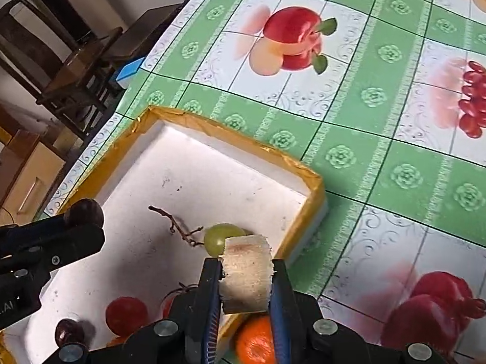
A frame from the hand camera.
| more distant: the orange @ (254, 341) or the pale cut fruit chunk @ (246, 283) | the orange |
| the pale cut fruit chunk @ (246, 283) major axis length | 1.2 in |
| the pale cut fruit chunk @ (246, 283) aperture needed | 0.7 in |
